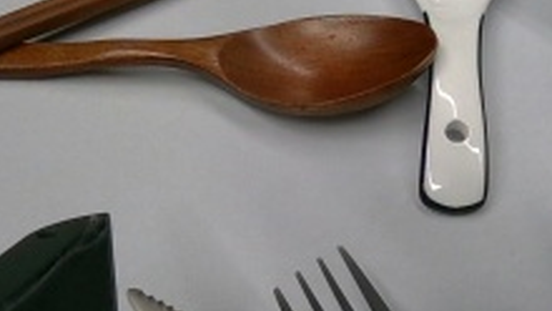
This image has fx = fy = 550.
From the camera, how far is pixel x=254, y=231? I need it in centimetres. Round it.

Approximately 14 cm.

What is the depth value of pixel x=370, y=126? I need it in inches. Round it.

I'd estimate 6 in.

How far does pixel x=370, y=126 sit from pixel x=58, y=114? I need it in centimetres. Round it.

Around 10 cm.

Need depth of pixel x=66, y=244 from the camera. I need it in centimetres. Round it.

Approximately 7 cm.

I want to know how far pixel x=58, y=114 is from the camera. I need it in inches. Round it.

7 in.

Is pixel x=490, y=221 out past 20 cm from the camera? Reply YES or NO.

NO.

